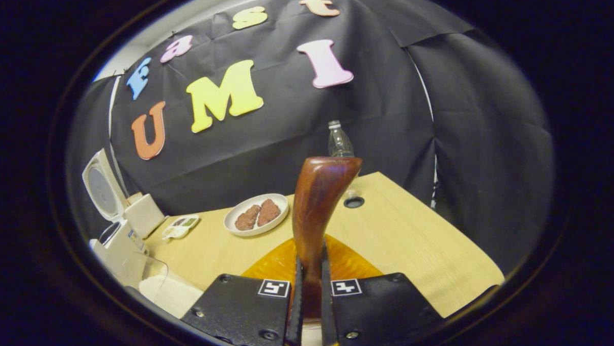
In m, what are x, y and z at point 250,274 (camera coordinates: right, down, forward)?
(-0.035, 0.071, 0.077)

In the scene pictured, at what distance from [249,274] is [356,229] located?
27.2cm

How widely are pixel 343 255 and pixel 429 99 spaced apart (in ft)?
2.737

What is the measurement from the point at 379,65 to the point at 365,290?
0.807 m

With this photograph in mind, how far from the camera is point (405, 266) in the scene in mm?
175

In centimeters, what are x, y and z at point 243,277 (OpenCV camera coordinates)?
(-3.5, 6.4, 6.6)

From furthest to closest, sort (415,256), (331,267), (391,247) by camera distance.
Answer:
1. (391,247)
2. (415,256)
3. (331,267)

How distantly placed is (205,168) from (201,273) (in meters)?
0.512

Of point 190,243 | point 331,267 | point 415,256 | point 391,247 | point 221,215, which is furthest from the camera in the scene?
point 221,215

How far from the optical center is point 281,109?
1.893 ft

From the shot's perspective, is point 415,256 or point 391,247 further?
point 391,247

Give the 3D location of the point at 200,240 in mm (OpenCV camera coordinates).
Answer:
(-318, 226, 369)

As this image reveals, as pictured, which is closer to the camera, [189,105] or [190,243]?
[190,243]

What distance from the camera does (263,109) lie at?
0.576 m

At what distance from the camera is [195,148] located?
1.921 ft

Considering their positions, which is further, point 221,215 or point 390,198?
point 221,215

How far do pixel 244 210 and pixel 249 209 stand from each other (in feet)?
0.089

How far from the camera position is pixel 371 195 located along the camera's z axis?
0.423m

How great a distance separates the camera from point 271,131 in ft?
1.967

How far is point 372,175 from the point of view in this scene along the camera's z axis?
0.551m

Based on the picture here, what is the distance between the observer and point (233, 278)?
6.4cm

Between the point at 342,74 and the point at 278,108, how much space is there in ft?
0.979

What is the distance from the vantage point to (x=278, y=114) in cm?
58.2
